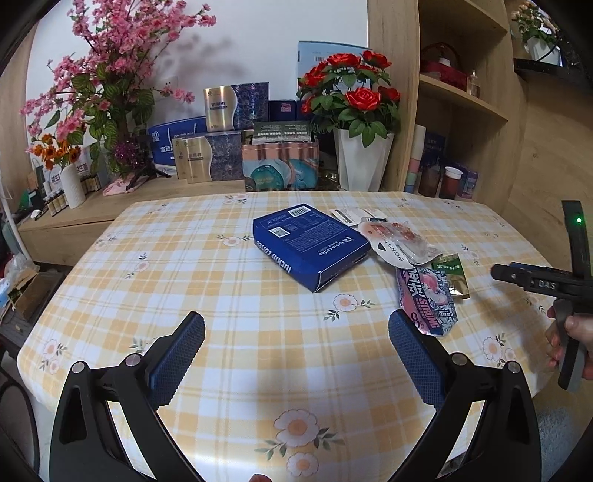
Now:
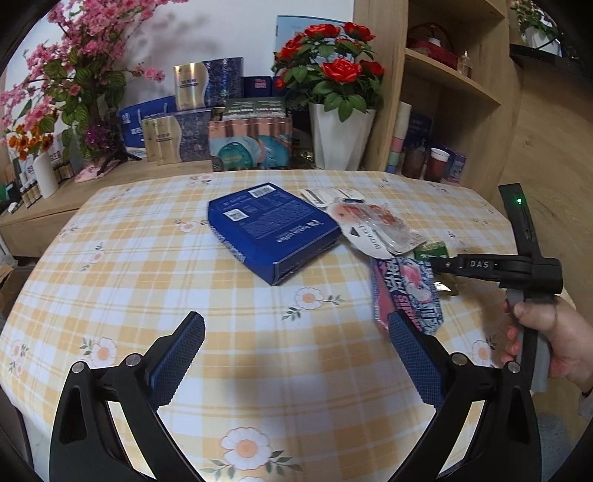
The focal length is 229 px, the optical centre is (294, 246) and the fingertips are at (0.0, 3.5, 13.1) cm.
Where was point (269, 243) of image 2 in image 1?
[312, 256]
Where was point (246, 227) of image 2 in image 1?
[290, 243]
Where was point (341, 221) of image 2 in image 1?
[370, 238]
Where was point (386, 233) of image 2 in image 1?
[407, 247]
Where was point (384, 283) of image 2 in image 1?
[408, 289]
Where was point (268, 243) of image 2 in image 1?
[312, 256]
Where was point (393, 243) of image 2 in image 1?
[413, 255]
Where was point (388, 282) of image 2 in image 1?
[410, 288]
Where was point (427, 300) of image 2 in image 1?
[443, 302]
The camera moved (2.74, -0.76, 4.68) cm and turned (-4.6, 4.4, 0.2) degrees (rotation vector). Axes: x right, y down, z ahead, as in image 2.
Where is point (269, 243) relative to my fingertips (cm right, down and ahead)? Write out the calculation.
Match in image 1: (312, 256)
Lens distortion: small
Without the rotation = (312, 256) rotated by (4.6, -4.4, -0.2) degrees = (294, 238)
Shift in x = 294 − 269 = 25 px
Pixels from centre = 294 − 294 = 0 px
Depth = (focal length × move right − pixels from centre × move ahead) ÷ shift = (229 × 2.74 − 0 × 4.68) ÷ 25 = (627.46 − 0) ÷ 25 = 627.46 ÷ 25 = 25.1 cm
Right of the camera = (x − centre x) × depth ÷ focal length = (269 − 294) × 25.1 ÷ 229 = -2.7 cm
Down from the camera = (y − centre y) × depth ÷ focal length = (243 − 246) × 25.1 ÷ 229 = -0.3 cm
From the fingertips = (right, down, depth) − fingertips = (-2.7, -0.3, 25.1) − (0.0, 3.5, 13.1) = (-2.7, -3.8, 12.0) cm
If I closed now, would that point be between the fingertips? no
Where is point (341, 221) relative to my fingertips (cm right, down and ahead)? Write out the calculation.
Match in image 1: (370, 238)
Lens distortion: too large to triangulate
Estimated depth ≈ 28.3 cm
Right of the camera = (x − centre x) × depth ÷ focal length = (341 − 294) × 28.3 ÷ 229 = 5.8 cm
Down from the camera = (y − centre y) × depth ÷ focal length = (221 − 246) × 28.3 ÷ 229 = -3.1 cm
From the fingertips = (right, down, depth) − fingertips = (5.8, -3.1, 28.3) − (0.0, 3.5, 13.1) = (5.8, -6.6, 15.2) cm
If I closed now, would that point be between the fingertips? no
